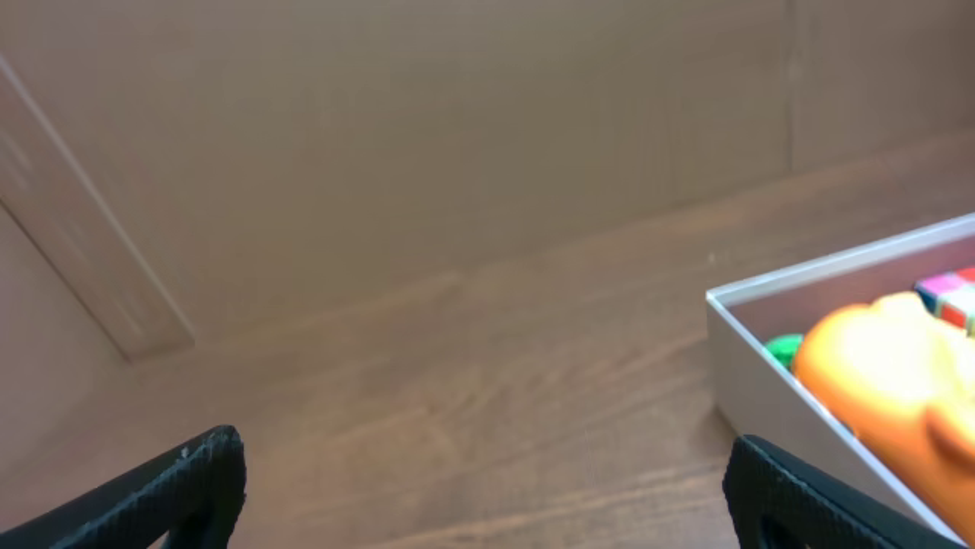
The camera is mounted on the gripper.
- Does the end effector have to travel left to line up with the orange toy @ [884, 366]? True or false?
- False
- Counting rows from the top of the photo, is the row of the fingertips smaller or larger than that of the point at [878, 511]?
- Smaller
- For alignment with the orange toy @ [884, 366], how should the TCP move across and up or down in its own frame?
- Right 18.2 centimeters, then down 6.4 centimeters
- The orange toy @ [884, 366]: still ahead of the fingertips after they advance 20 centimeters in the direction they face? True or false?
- False
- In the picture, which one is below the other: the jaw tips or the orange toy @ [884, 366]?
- The jaw tips
